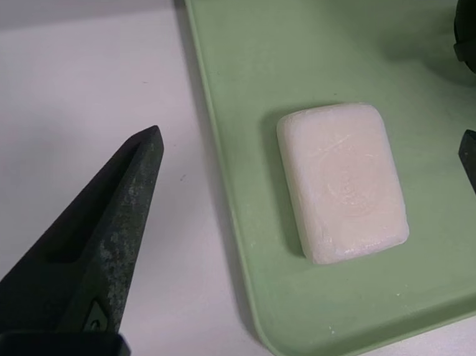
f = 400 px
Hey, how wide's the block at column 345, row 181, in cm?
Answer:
6.3 centimeters.
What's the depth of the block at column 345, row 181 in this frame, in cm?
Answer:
22.1 centimeters.
